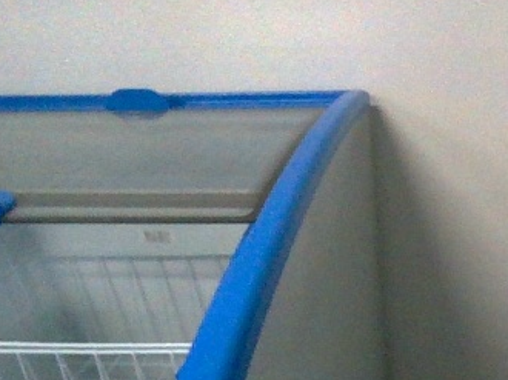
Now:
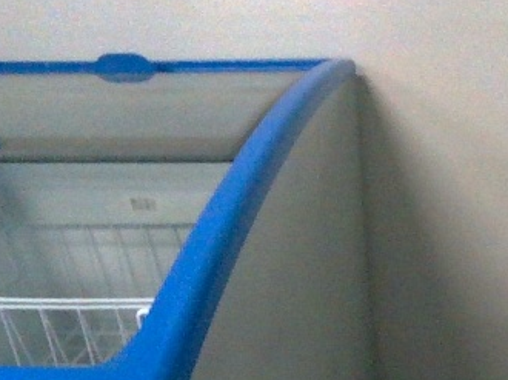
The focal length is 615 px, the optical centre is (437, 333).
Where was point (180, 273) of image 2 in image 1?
[204, 355]
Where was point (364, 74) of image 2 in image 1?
[379, 104]
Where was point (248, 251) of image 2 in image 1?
[270, 322]
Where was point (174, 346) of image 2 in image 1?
out of view
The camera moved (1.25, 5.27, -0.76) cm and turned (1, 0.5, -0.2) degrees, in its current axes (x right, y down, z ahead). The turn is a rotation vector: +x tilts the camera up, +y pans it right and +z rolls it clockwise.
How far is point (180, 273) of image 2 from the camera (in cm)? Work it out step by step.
Same point in image 1: (204, 355)
Lens distortion: small
Corrected for the turn = (204, 355) rotated by (-1, -0.5, 0.2) degrees = (198, 365)
Disparity in y = 365 − 273 = 92 px
Pixels from centre = 365 − 333 = 32 px
Depth = (focal length × move down − pixels from centre × move ahead) ÷ disparity = (615 × 5.27 − 32 × (-0.76)) ÷ 92 = (3241.05 − (-24.32)) ÷ 92 = 3265.37 ÷ 92 = 35.5 cm
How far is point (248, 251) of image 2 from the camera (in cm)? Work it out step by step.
Same point in image 1: (270, 322)
Lens distortion: small
Corrected for the turn = (270, 322) rotated by (-1, -0.5, 0.2) degrees = (264, 332)
Disparity in y = 332 − 251 = 81 px
Pixels from centre = 332 − 333 = -1 px
Depth = (focal length × move down − pixels from centre × move ahead) ÷ disparity = (615 × 5.27 − (-1) × (-0.76)) ÷ 81 = (3241.05 − 0.76) ÷ 81 = 3240.29 ÷ 81 = 40.0 cm
